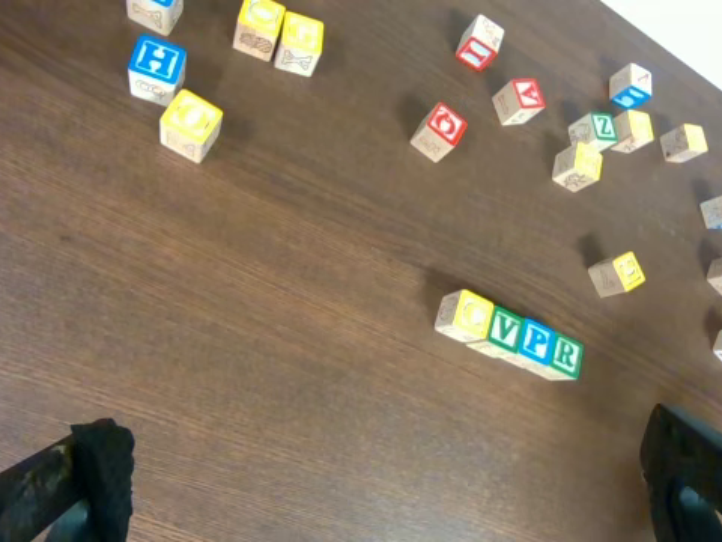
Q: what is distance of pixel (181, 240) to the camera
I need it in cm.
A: About 33.1 cm
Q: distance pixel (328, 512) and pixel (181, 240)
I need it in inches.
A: About 8.1 in
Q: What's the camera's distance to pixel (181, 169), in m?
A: About 0.342 m
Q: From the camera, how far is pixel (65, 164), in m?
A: About 0.316 m
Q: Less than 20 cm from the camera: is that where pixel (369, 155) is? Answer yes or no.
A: No
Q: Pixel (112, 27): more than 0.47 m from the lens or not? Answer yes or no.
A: No
